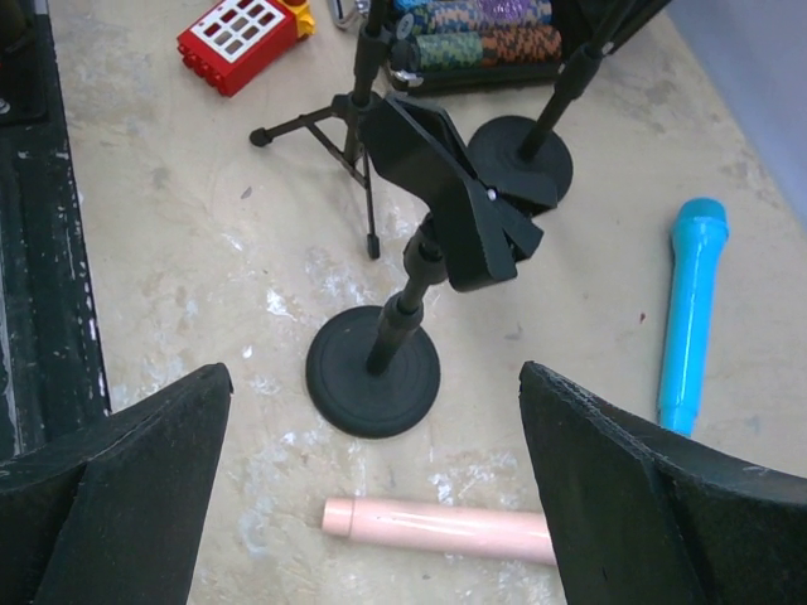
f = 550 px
Measured at the fingertips, my distance to the pale pink microphone seen at (496, 535) is 288mm.
Distance from the fingertips to the round-base stand seen at (373, 406): 284mm.
